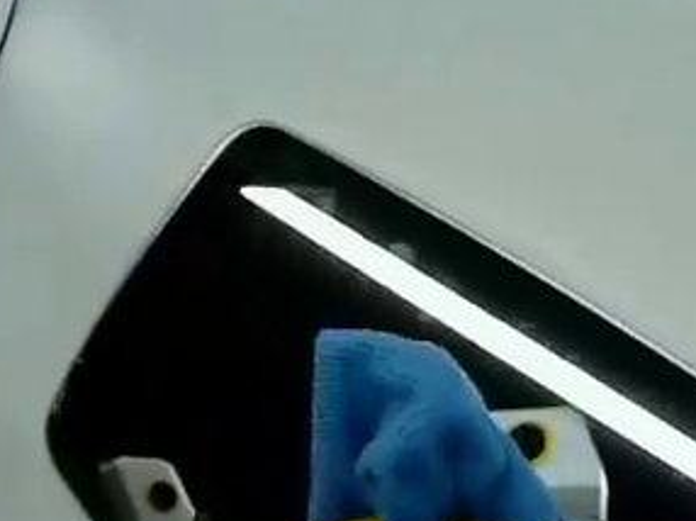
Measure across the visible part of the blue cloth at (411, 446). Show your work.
Physical size ~ 4.7 cm
Edge pixels: (313, 444), (518, 449)
Apparent size = sqrt((518 - 313)**2 + (449 - 444)**2) = 205 px
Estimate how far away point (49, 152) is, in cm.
22.9
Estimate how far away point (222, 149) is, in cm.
18.8
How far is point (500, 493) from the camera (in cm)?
10.3
